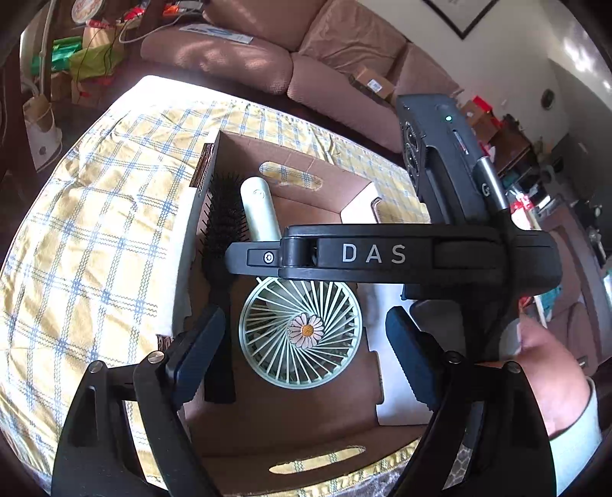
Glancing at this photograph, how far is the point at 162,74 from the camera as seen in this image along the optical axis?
0.574 meters

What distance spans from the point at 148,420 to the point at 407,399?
0.188 meters

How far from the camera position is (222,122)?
292 mm

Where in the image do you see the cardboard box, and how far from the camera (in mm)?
(245, 153), 203 mm

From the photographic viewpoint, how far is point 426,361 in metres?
0.068

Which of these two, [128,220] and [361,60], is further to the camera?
[361,60]

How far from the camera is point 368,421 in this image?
161 millimetres

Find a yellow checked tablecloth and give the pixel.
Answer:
[96, 249]

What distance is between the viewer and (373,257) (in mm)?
70

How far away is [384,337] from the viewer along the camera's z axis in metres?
0.193

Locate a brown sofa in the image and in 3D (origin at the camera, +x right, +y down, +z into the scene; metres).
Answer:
[230, 57], at (-0.256, -0.650, 0.590)

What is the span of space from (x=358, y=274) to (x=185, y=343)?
68 mm

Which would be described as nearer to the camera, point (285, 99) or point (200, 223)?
point (200, 223)

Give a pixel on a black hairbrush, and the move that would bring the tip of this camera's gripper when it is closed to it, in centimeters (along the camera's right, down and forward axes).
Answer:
[224, 226], offset (-6.9, -5.2, 6.4)

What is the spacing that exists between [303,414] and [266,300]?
98 millimetres

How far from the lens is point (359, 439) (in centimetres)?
13.7

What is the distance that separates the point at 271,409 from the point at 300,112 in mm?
956

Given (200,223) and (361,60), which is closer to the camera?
(200,223)

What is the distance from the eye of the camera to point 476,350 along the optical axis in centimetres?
8.0

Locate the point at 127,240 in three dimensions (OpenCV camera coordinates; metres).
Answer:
(-0.142, -0.005, 0.151)

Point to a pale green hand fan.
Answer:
(302, 333)

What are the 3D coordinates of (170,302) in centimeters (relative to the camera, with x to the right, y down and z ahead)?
(-6.2, 2.6, 9.5)
